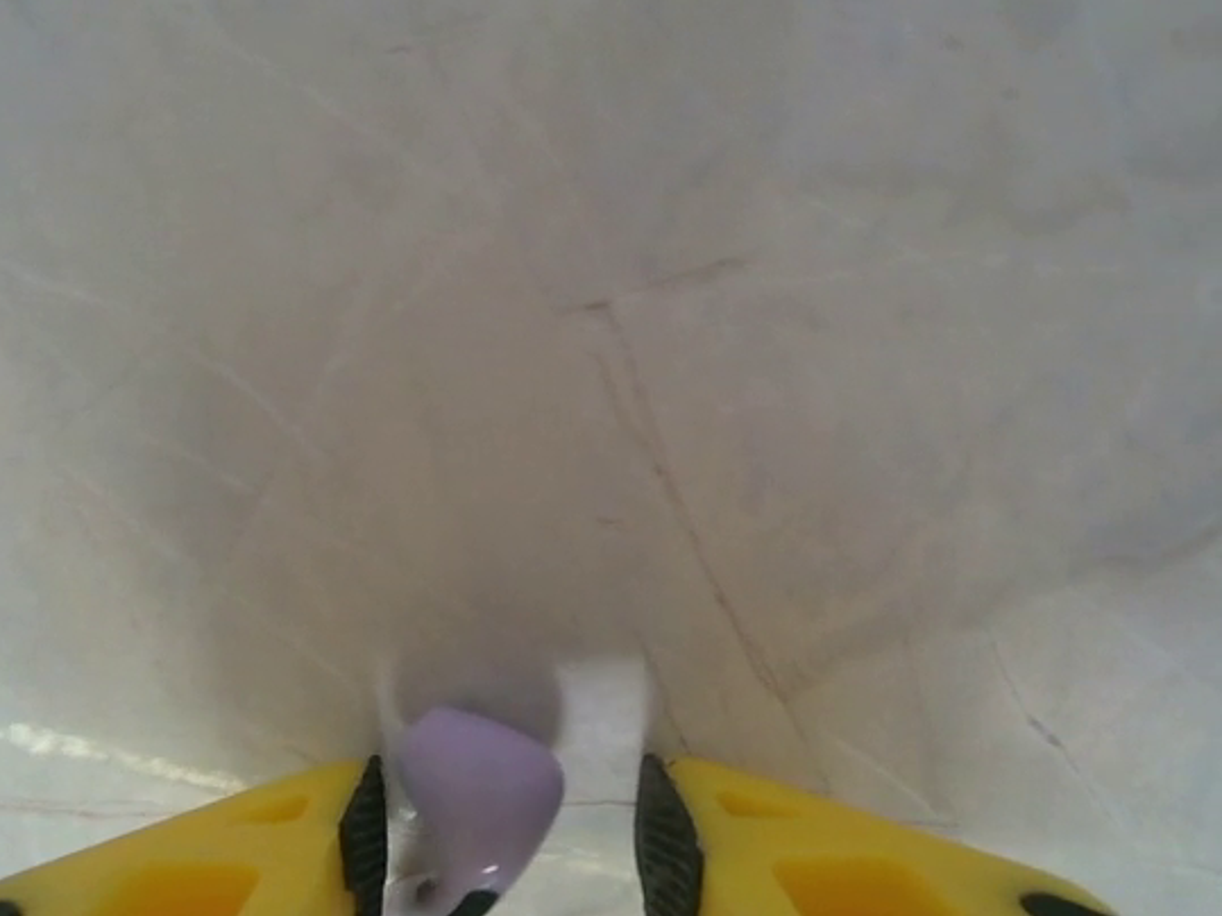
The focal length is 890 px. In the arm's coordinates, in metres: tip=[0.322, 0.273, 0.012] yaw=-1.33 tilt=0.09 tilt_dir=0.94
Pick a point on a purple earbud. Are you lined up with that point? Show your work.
Purple earbud: pixel (479, 783)
Spot straight below the gripper: (511, 806)
Gap right in the picture: about -0.003 m
Gap up in the picture: about 0.006 m
Picture right, in the arm's axes = (cos(yaw), sin(yaw)) = (cos(-1.33), sin(-1.33)) = (0.238, -0.971)
Picture up, in the arm's axes = (-sin(yaw), cos(yaw)) = (0.971, 0.238)
Move = gap right * picture right + gap up * picture up = -0.003 * (0.238, -0.971) + 0.006 * (0.971, 0.238) = (0.005, 0.004) m
Target = tip + move = (0.322, 0.273) + (0.005, 0.004) = (0.327, 0.277) m
Distance to move = sqrt(0.005^2 + 0.004^2) = 0.006 m
Lined up (within 0.02 m)? 0.006 < 0.02, so yes
